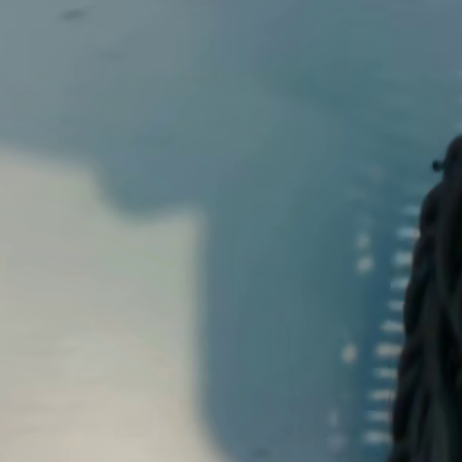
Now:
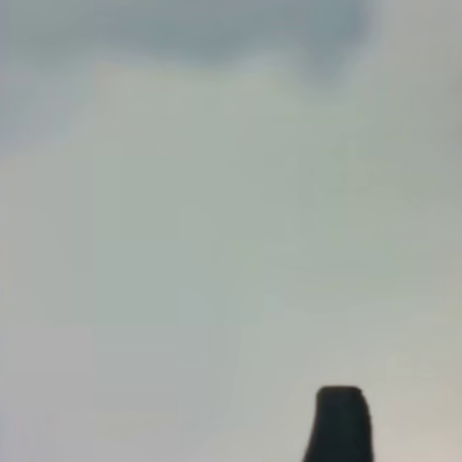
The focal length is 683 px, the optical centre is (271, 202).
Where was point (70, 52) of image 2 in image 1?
out of view
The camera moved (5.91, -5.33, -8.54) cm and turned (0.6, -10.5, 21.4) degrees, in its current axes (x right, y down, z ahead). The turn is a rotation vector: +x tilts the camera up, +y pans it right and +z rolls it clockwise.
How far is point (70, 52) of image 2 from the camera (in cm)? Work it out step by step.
In image 1: out of view, so can't triangulate
Estimated depth ≈ 24.2 cm
